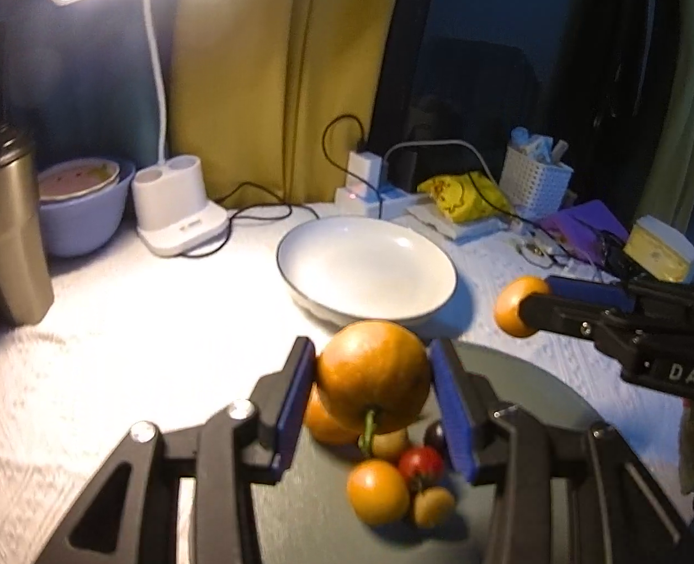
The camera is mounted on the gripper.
1. Camera-wise, the spot at <247, 54> or the spot at <514, 430>, which is closer?
the spot at <514, 430>
2. How far does the camera sit from the spot at <397, 100>?
approximately 19.0 inches
3. Tell me how far into the scene the spot at <295, 35> sits, measured from the camera.
approximately 12.4 inches
4. Roughly how far is the spot at <457, 187> from the spot at <99, 209> in the actual scene?
approximately 17.4 inches
5. What's the camera's distance to the spot at <457, 187>?
approximately 17.2 inches
6. How far off is the spot at <99, 209> from whoever took this picture?
approximately 10.6 inches
7. Report the depth value at the spot at <504, 116>.
approximately 25.3 inches
